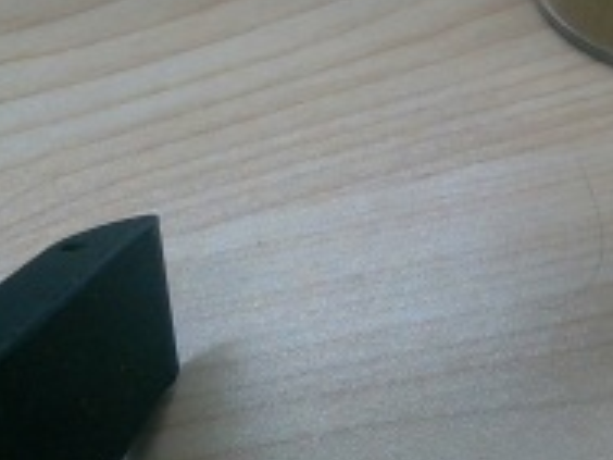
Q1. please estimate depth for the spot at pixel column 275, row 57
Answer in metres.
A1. 0.125m

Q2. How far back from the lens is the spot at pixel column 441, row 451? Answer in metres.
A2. 0.082m

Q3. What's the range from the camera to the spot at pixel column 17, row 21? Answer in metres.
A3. 0.140m

